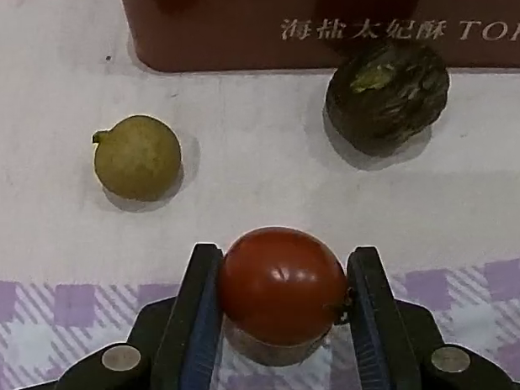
Operator: will need to grip the small round red tomato, how wide is it
1) 1.1 inches 2) 0.7 inches
Robot: 1) 1.1 inches
Operator: Guess how far the dark-red toffee tin is from the lens.
1) 3.1 inches 2) 6.6 inches
Robot: 2) 6.6 inches
Operator: Find the distance between the small round red tomato and the camera.
1) 5.9 inches 2) 4.1 inches
Robot: 2) 4.1 inches
